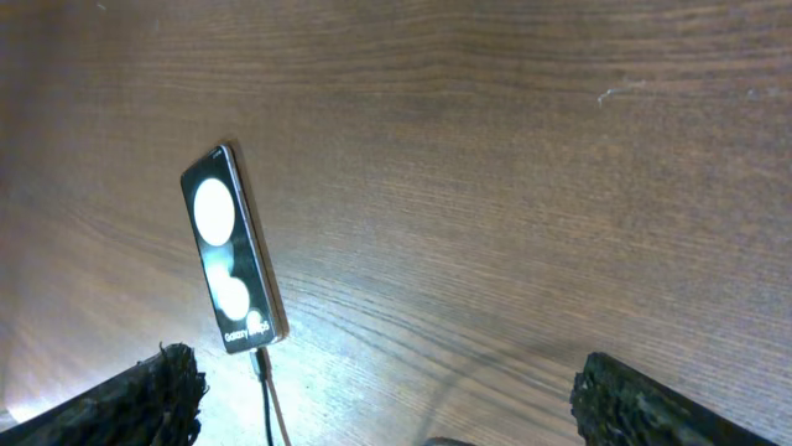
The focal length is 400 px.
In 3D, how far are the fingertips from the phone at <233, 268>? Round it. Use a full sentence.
The distance separating the phone at <233, 268> from the fingertips is 26 cm.
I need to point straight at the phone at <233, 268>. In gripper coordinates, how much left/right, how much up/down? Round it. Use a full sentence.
To line the gripper up with the phone at <233, 268> in its own frame, it should move 13 cm left and 10 cm down.
